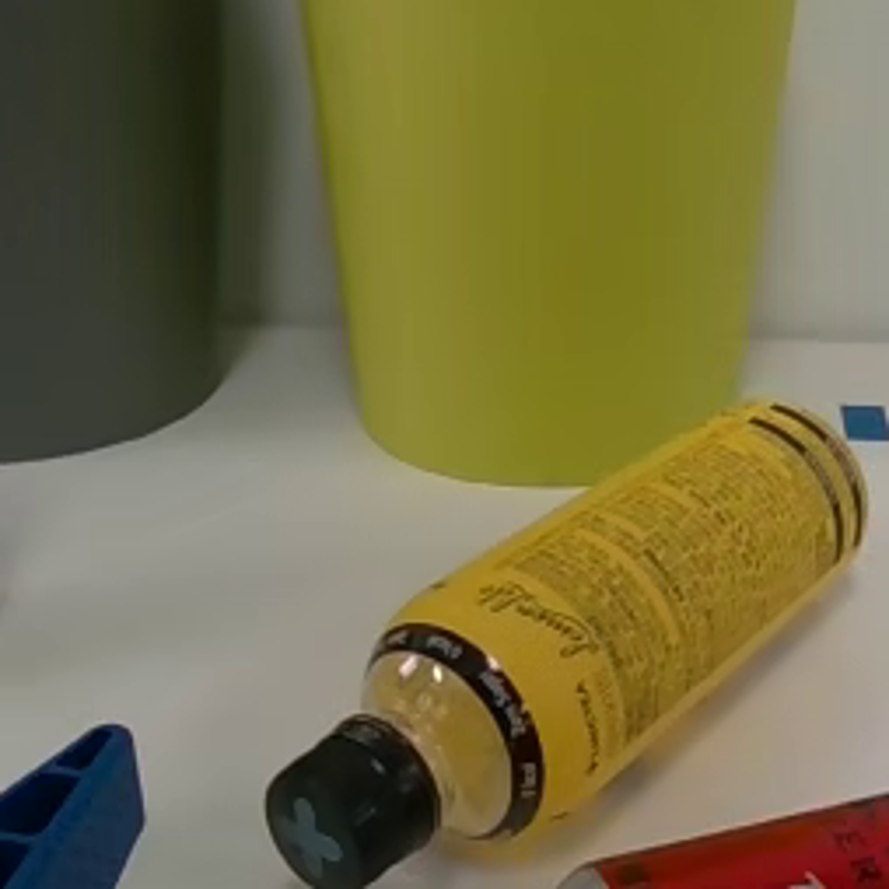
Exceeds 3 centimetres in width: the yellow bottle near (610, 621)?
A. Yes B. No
A

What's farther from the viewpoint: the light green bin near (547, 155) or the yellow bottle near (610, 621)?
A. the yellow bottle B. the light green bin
B

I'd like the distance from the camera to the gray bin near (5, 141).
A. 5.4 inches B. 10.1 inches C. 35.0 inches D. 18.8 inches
D

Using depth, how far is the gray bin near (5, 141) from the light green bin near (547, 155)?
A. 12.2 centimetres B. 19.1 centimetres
B

